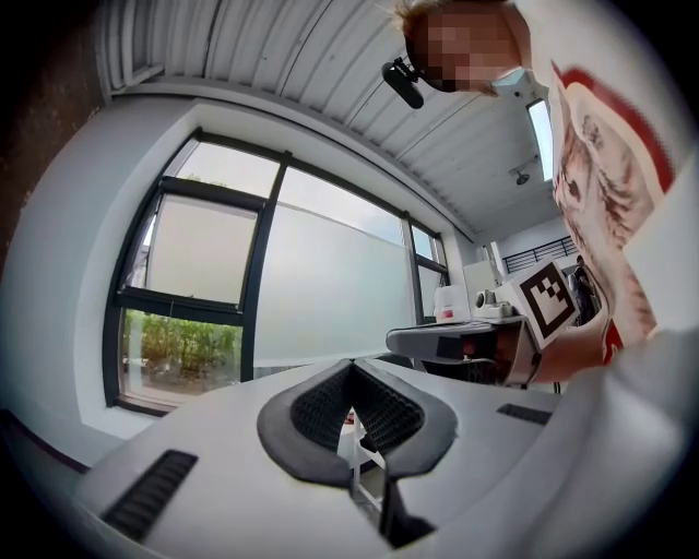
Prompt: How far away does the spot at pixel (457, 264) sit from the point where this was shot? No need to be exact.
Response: 2.5 metres

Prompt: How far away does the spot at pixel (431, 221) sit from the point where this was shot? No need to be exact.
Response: 2.5 metres

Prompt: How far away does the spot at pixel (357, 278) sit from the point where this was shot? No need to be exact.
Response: 1.6 metres

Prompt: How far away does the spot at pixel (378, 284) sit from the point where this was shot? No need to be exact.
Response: 1.8 metres

